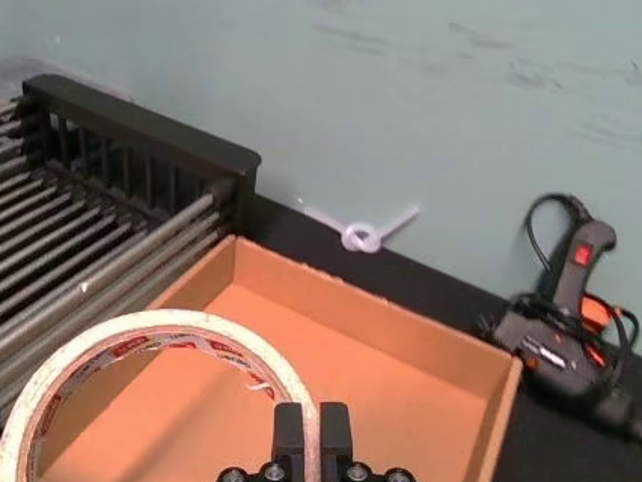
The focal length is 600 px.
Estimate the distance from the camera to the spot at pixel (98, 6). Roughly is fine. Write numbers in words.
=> Five hundred twenty-two millimetres.
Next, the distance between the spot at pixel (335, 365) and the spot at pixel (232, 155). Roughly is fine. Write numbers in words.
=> One hundred fifty-four millimetres.
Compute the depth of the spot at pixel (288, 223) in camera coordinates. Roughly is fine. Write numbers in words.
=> Four hundred ninety-seven millimetres.
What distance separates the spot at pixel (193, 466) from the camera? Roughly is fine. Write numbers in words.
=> Three hundred four millimetres.
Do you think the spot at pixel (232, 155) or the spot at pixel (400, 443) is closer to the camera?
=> The spot at pixel (400, 443).
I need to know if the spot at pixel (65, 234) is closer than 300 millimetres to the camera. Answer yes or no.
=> No.
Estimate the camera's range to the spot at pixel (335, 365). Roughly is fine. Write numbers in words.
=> Three hundred seventy-six millimetres.
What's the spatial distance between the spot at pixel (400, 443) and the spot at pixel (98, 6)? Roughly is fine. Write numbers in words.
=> Four hundred forty-eight millimetres.
